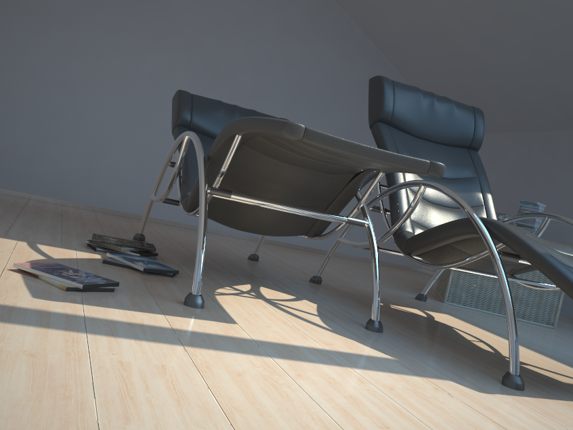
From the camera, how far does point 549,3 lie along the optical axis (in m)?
3.87

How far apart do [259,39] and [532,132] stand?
2.57 metres

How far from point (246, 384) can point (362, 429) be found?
299mm

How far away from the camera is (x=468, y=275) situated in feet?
12.9

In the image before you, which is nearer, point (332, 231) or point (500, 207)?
point (332, 231)

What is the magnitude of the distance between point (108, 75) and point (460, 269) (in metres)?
3.66

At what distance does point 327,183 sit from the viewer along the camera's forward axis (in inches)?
104

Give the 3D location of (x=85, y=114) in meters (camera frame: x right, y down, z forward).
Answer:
(-1.66, -0.83, 5.07)

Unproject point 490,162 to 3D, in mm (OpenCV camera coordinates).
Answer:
(1957, -506, 5699)

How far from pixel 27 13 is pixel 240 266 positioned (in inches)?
113

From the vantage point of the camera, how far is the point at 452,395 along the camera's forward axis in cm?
171

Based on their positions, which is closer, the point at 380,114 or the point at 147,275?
the point at 147,275

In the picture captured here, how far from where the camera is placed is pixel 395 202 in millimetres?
3003

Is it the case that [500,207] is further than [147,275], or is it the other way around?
[500,207]

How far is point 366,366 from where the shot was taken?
183cm

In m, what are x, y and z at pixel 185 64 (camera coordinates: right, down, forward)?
(-0.88, -1.31, 5.30)

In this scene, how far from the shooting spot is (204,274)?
2979 millimetres

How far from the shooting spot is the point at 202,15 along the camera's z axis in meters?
5.31

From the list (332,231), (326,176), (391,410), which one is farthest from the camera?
(332,231)

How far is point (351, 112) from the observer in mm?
5886

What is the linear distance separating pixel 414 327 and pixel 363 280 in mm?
1587

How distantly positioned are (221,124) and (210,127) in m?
0.08

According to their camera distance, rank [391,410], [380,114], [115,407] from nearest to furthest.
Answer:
[115,407]
[391,410]
[380,114]
